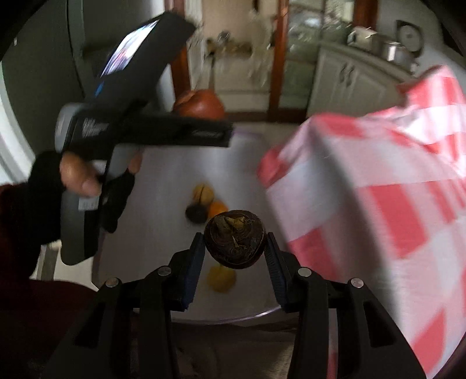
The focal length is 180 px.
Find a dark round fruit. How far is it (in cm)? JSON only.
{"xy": [234, 243], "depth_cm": 11.0}
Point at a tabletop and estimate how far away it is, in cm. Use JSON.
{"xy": [163, 233], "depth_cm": 32.5}
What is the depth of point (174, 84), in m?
1.236
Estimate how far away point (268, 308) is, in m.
0.241
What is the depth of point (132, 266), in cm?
27.5
